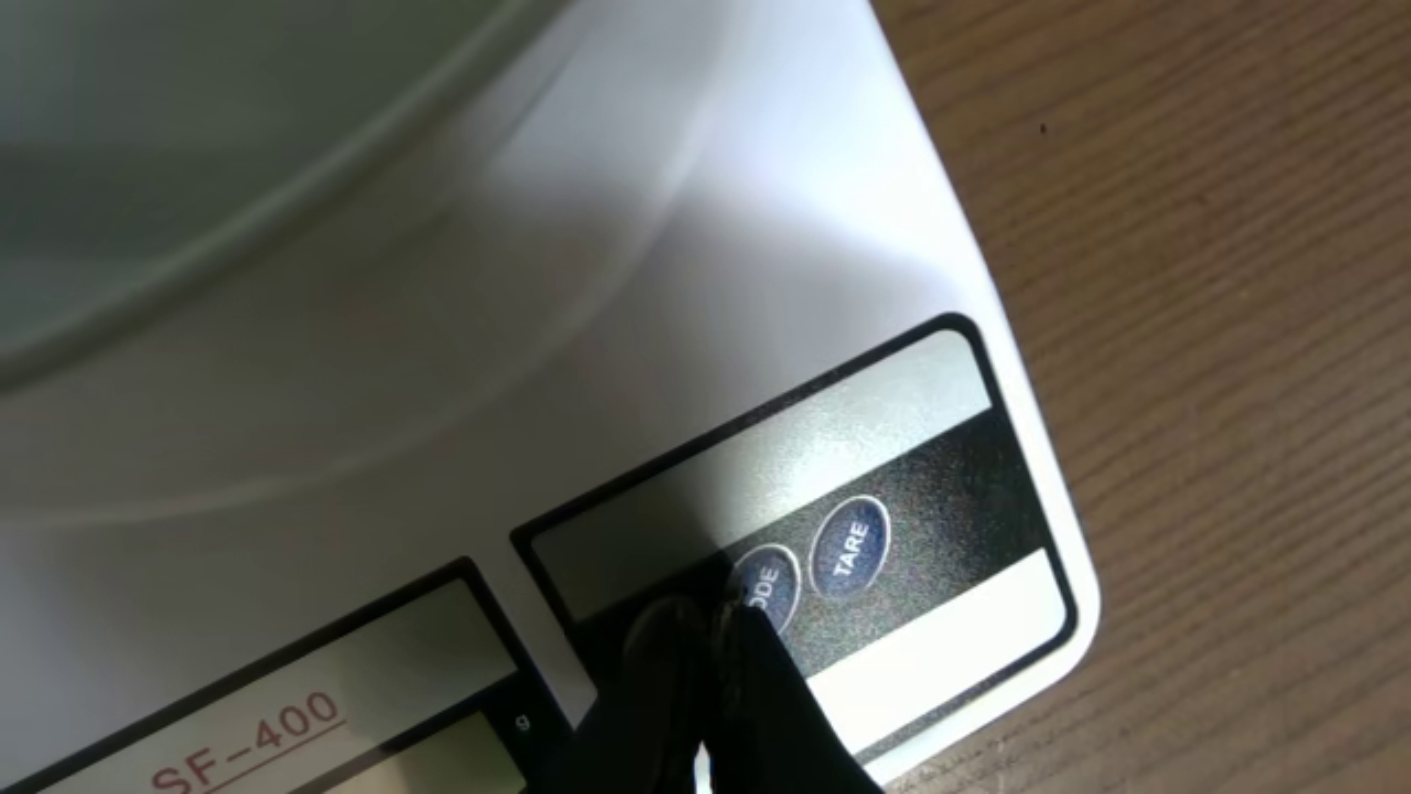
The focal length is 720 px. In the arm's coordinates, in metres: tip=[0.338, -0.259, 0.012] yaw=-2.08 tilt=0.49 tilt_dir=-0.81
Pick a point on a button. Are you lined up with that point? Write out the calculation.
Button: pixel (768, 585)
Where the gripper would land: (704, 650)
Error right in the image: about 0.009 m
Error up in the image: about 0.008 m
Image right, in the arm's axes = (cos(yaw), sin(yaw)) = (cos(-2.08), sin(-2.08)) = (-0.487, -0.873)
Image up, in the arm's axes = (-sin(yaw), cos(yaw)) = (0.873, -0.487)
Move = error right * image right + error up * image up = 0.009 * (-0.487, -0.873) + 0.008 * (0.873, -0.487) = (0.003, -0.012) m
Target = tip + move = (0.338, -0.259) + (0.003, -0.012) = (0.341, -0.271) m
Distance to move = sqrt(0.003^2 + (-0.012)^2) = 0.012 m
Lined up (within 0.02 m)? 0.012 < 0.02, so yes
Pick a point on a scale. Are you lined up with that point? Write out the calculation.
Scale: pixel (660, 351)
Where the gripper would land: (704, 650)
Error right in the image: about -0.006 m
Error up in the image: about 0.040 m
Image right, in the arm's axes = (cos(yaw), sin(yaw)) = (cos(-2.08), sin(-2.08)) = (-0.487, -0.873)
Image up, in the arm's axes = (-sin(yaw), cos(yaw)) = (0.873, -0.487)
Move = error right * image right + error up * image up = -0.006 * (-0.487, -0.873) + 0.040 * (0.873, -0.487) = (0.038, -0.014) m
Target = tip + move = (0.338, -0.259) + (0.038, -0.014) = (0.376, -0.273) m
Distance to move = sqrt(0.038^2 + (-0.014)^2) = 0.040 m
Lined up (within 0.02 m)? 0.040 >= 0.02, so no
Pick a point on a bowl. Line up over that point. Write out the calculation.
Bowl: pixel (221, 133)
Where the gripper would land: (704, 650)
Error right in the image: about -0.061 m
Error up in the image: about 0.067 m
Image right, in the arm's axes = (cos(yaw), sin(yaw)) = (cos(-2.08), sin(-2.08)) = (-0.487, -0.873)
Image up, in the arm's axes = (-sin(yaw), cos(yaw)) = (0.873, -0.487)
Move = error right * image right + error up * image up = -0.061 * (-0.487, -0.873) + 0.067 * (0.873, -0.487) = (0.088, 0.021) m
Target = tip + move = (0.338, -0.259) + (0.088, 0.021) = (0.426, -0.238) m
Distance to move = sqrt(0.088^2 + 0.021^2) = 0.090 m
Lined up to begin with (within 0.02 m)? 0.090 >= 0.02, so no
